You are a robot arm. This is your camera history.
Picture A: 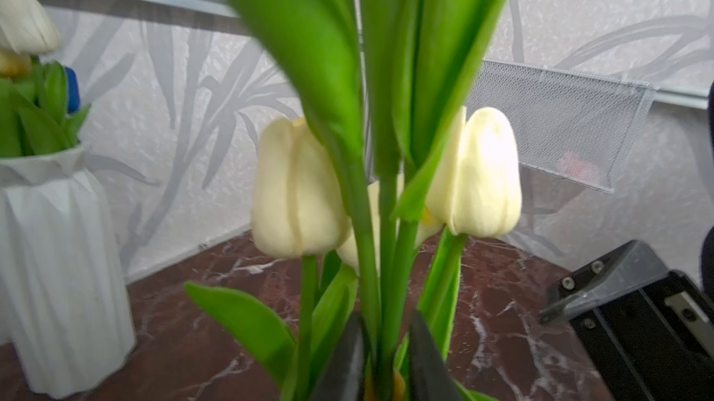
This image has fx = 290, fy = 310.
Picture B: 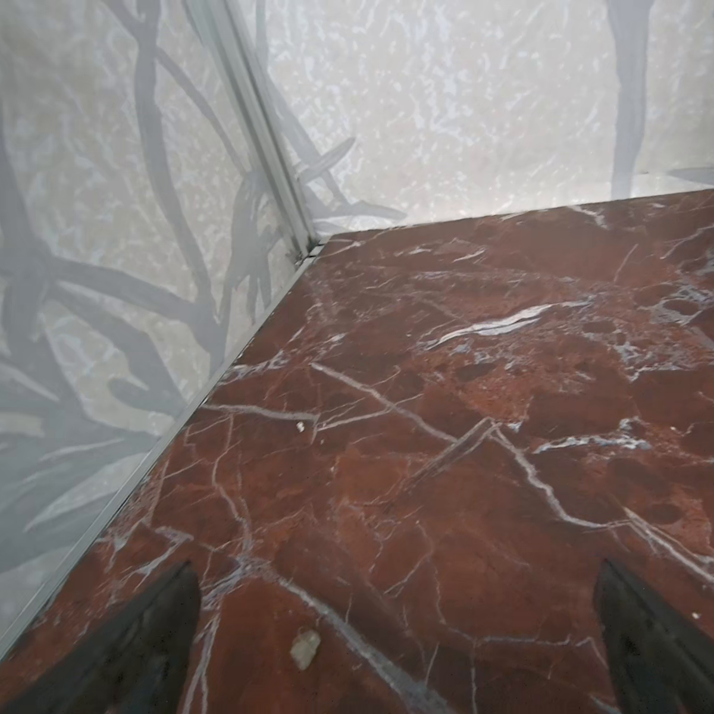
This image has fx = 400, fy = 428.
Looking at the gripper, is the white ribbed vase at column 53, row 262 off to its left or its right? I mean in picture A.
left
